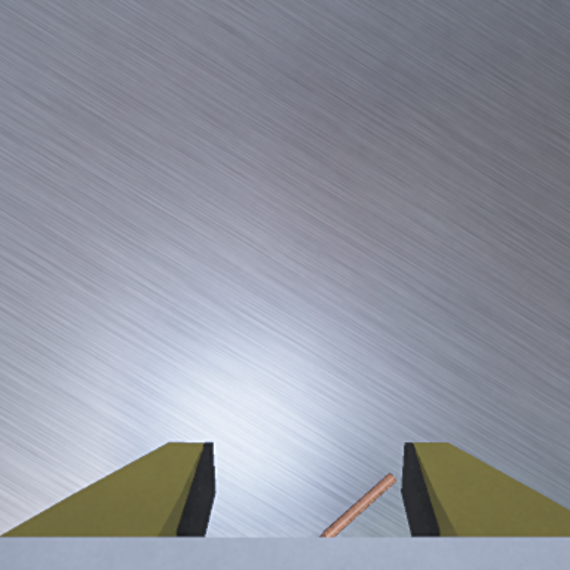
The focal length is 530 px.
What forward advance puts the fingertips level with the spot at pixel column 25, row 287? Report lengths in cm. 3.3
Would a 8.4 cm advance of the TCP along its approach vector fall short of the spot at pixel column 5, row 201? no
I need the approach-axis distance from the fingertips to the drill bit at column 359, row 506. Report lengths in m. 0.013
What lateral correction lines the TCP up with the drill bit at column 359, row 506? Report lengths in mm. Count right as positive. +14
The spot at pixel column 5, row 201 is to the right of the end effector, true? no
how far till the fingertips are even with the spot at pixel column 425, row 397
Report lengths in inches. 1.4
